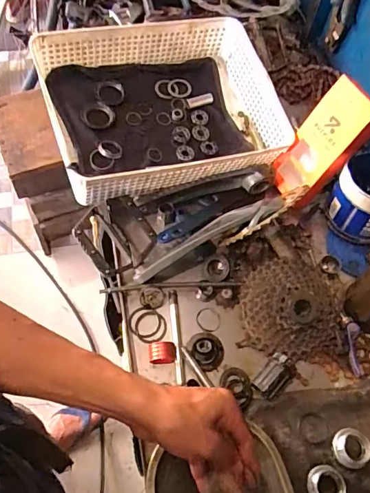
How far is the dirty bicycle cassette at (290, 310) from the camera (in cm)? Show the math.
Edge pixels: (239, 309), (339, 309)
Actual size: about 13.0 cm
Size in the image = 339 - 239 = 100 px
Focal length: about 440 px
Depth = focal length * actual size / size in the image = 440 * 13.0 / 100 = 57.2 cm
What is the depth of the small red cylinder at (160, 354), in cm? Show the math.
Edge pixels: (148, 353), (176, 353)
Actual size: about 3.4 cm
Size in the image = 176 - 148 = 28 px
Depth = focal length * actual size / size in the image = 440 * 3.4 / 28 = 53.4 cm
